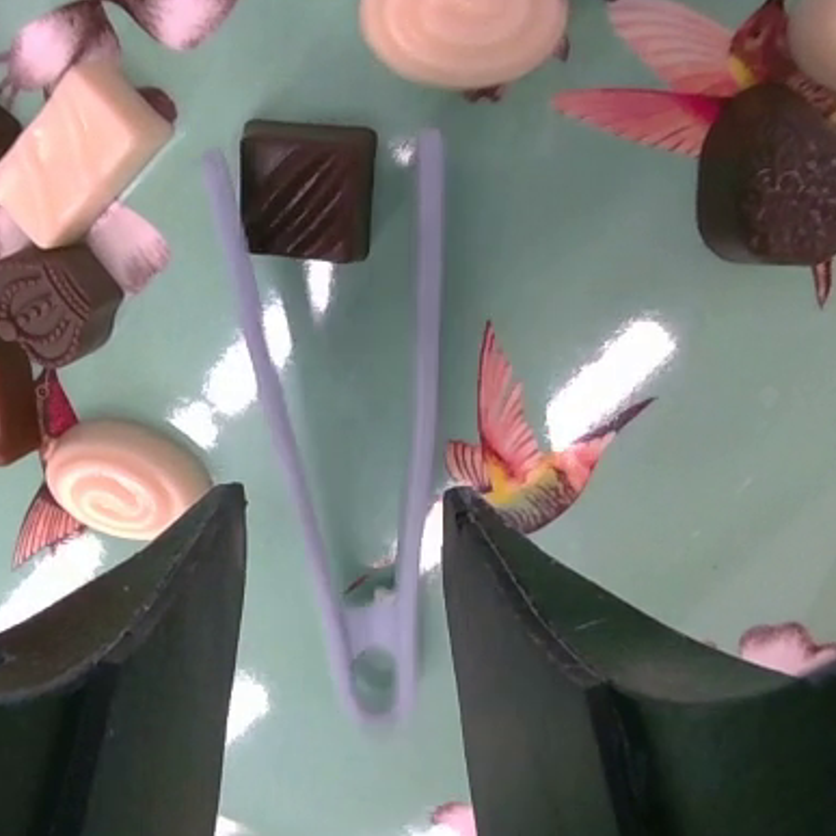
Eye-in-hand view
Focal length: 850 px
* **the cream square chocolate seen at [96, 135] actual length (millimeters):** 36
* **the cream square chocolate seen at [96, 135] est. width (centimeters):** 2.1
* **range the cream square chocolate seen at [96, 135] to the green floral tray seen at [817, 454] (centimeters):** 16.5
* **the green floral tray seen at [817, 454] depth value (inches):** 7.1
